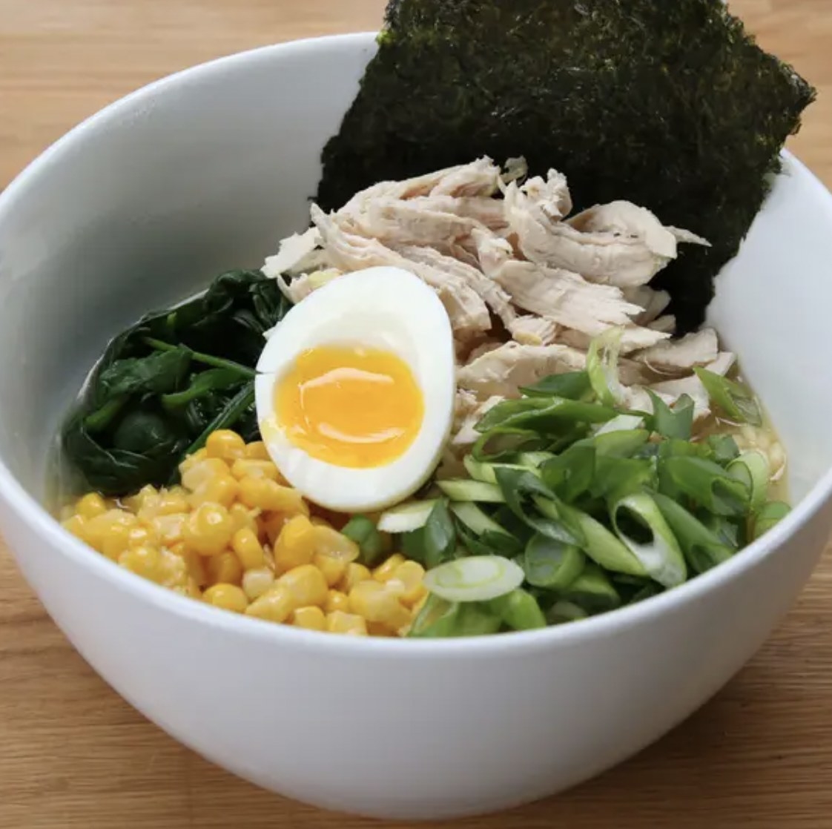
Measure the width of the soft boiled egg half from the image. 4.6 cm.
Let me know the length of the corn pile. 7.4 cm.
Give me a length estimate for the sliced green onion at (543,415). 3.0 cm.
Length of the shredded chicken at (516,280)? 10.9 cm.
what is distance of the shredded chicken at (516,280) to the camera 43.3 cm.
How distant is the soft boiled egg half at (359,391) from the corn pile at (249,547)? 5.7 cm.
